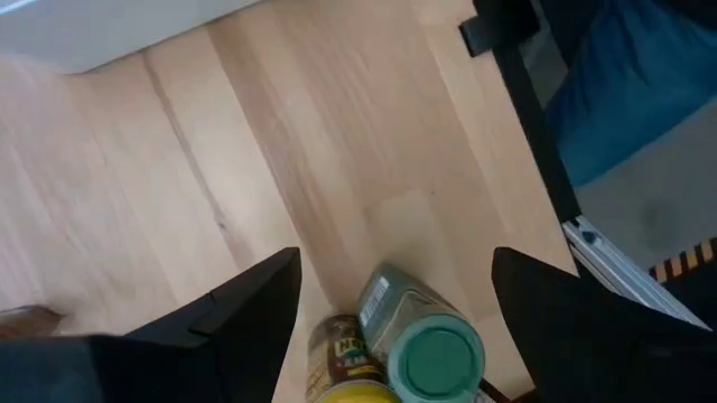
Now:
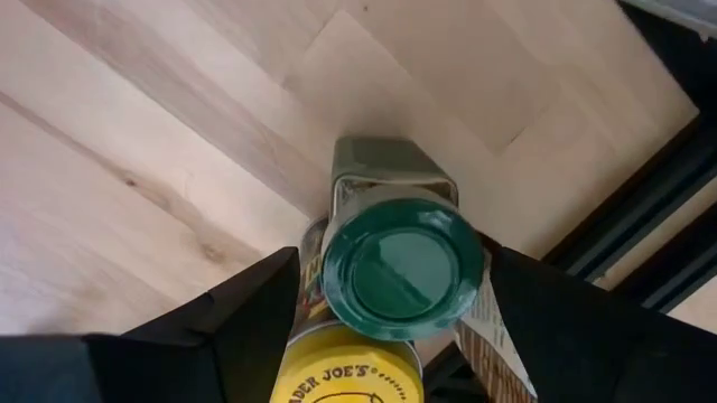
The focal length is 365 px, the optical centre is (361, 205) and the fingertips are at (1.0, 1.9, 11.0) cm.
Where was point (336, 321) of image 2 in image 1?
[379, 384]
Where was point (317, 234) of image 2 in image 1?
[342, 323]
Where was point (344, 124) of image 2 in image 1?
[388, 254]
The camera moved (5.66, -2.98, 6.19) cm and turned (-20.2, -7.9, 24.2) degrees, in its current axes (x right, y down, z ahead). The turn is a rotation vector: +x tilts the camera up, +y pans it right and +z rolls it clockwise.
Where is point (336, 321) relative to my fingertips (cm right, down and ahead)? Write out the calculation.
Match in image 1: (379, 384)
Lens distortion: small
Without the rotation = (379, 384) rotated by (20.2, 7.9, -24.2) degrees = (467, 218)
Parallax in x = 467 − 336 = 131 px
Pixels from centre = 467 − 361 = 106 px
Depth = (focal length × move right − pixels from centre × move ahead) ÷ parallax = (365 × 5.66 − 106 × 6.19) ÷ 131 = (2065.9 − 656.14) ÷ 131 = 1409.76 ÷ 131 = 10.8 cm
Right of the camera = (x − centre x) × depth ÷ focal length = (336 − 361) × 10.8 ÷ 365 = -0.7 cm
Down from the camera = (y − centre y) × depth ÷ focal length = (321 − 205) × 10.8 ÷ 365 = 3.4 cm
From the fingertips = (right, down, depth) − fingertips = (-0.7, 3.4, 10.8) − (1.0, 1.9, 11.0) = (-1.7, 1.5, -0.2) cm
Between the fingers? maybe
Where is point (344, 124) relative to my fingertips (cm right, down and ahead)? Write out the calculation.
Match in image 1: (388, 254)
Lens distortion: small
Without the rotation = (388, 254) rotated by (20.2, 7.9, -24.2) degrees = (430, 100)
Parallax in x = 430 − 344 = 86 px
Pixels from centre = 430 − 361 = 69 px
Depth = (focal length × move right − pixels from centre × move ahead) ÷ parallax = (365 × 5.66 − 69 × 6.19) ÷ 86 = (2065.9 − 427.11) ÷ 86 = 1638.79 ÷ 86 = 19.1 cm
Right of the camera = (x − centre x) × depth ÷ focal length = (344 − 361) × 19.1 ÷ 365 = -0.9 cm
Down from the camera = (y − centre y) × depth ÷ focal length = (124 − 205) × 19.1 ÷ 365 = -4.2 cm
From the fingertips = (right, down, depth) − fingertips = (-0.9, -4.2, 19.1) − (1.0, 1.9, 11.0) = (-1.9, -6.1, 8.1) cm
Between the fingers? no
